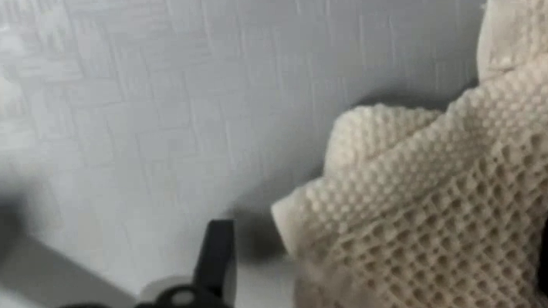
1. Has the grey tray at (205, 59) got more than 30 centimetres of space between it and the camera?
no
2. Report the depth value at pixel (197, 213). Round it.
16 centimetres, roughly.
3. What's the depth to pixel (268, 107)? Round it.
Close to 15 centimetres.
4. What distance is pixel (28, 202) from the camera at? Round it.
The depth is 16 centimetres.
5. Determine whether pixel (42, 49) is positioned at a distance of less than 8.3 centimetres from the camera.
no
